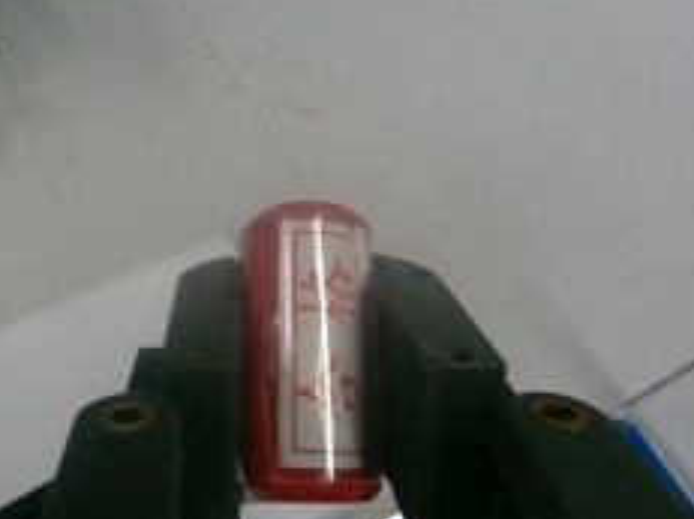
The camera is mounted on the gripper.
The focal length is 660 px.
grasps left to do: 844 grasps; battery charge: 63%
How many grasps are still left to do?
There are 844 grasps left to do.

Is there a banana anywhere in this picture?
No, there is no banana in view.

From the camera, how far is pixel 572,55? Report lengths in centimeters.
31.7 cm

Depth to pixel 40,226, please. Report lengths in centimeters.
23.8 cm

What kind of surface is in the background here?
It's a pale, whitish surface with thin lines and a few faint reddish marks.

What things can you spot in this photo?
I can see dark gripper jaws, a shiny red object with a pale label, a pale surface with faint marks, and a bit of blue at the right edge.

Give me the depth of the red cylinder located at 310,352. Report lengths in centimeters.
9.0 cm

